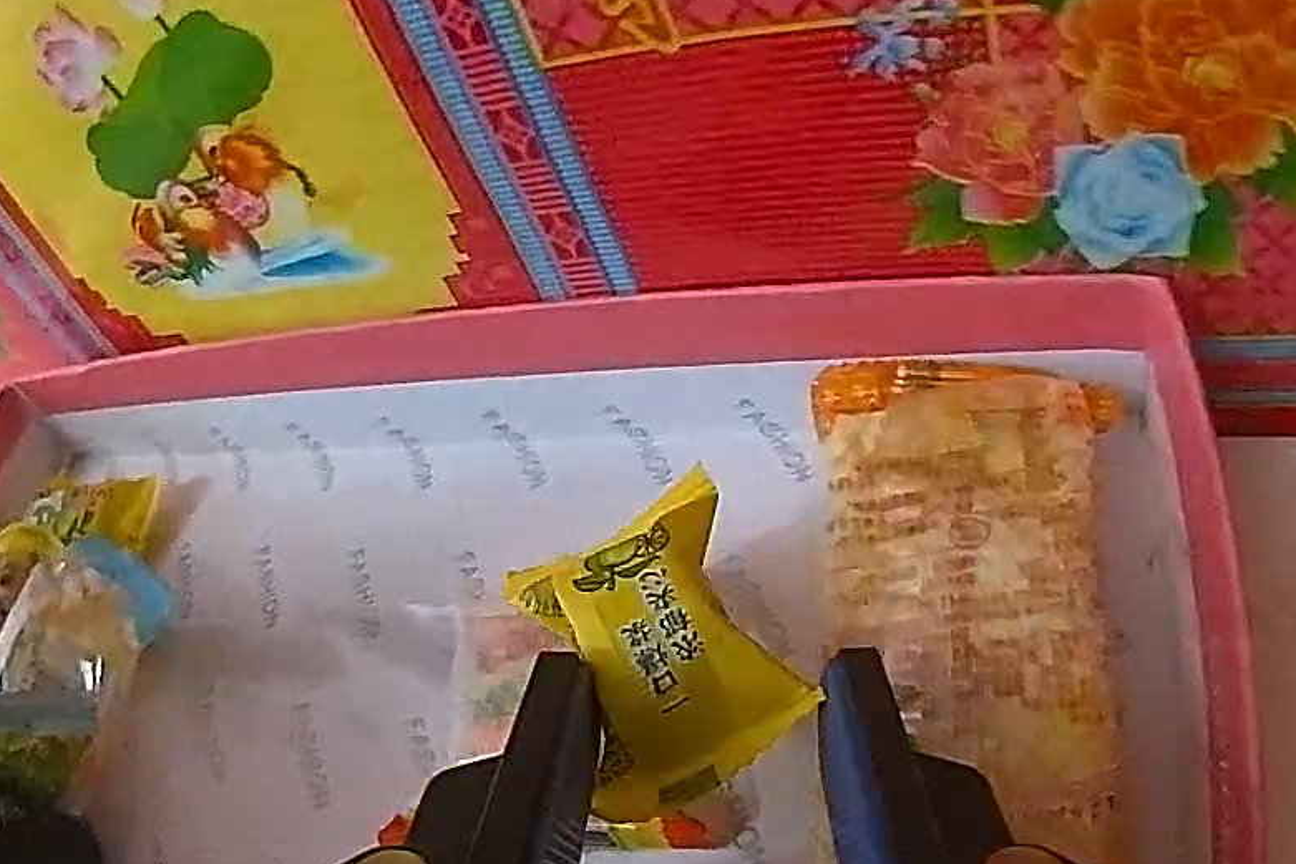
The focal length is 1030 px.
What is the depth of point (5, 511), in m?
0.229
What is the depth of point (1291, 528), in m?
0.152
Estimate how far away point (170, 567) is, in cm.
21.1
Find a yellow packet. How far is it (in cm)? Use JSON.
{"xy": [689, 685], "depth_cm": 12.5}
